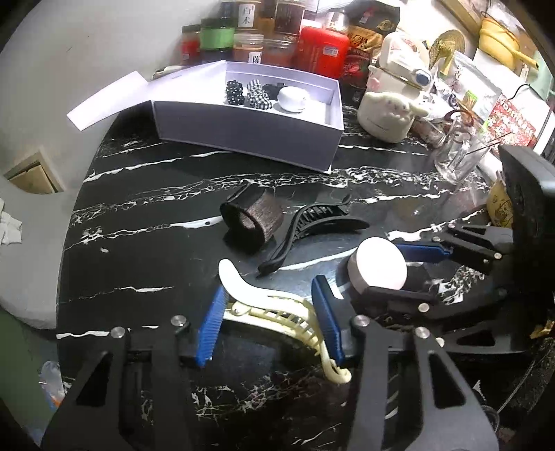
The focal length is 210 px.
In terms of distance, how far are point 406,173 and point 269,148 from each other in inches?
8.33

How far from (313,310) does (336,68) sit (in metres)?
0.43

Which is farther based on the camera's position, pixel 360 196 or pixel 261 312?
pixel 360 196

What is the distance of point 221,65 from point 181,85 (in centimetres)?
13.3

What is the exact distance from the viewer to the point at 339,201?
0.21 metres

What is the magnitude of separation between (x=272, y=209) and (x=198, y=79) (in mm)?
277

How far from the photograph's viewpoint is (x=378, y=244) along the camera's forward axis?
15.8 cm

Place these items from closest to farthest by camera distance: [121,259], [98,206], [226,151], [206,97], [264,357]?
[264,357], [121,259], [98,206], [226,151], [206,97]

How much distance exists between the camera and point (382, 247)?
156 mm

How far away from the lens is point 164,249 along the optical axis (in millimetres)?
159

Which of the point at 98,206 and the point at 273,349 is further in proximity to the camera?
the point at 98,206

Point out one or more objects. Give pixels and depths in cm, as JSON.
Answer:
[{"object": "black marble desk", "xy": [139, 243], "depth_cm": 15.8}]

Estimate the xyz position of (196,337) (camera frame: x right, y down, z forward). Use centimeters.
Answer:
(-2.9, 4.5, 7.1)

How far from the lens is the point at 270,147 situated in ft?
0.74

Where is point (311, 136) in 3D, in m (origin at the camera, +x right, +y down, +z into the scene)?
(0.041, -0.087, 0.202)

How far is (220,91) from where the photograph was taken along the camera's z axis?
0.34 meters

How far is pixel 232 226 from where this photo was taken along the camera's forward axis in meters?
0.17

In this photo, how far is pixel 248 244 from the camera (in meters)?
0.17
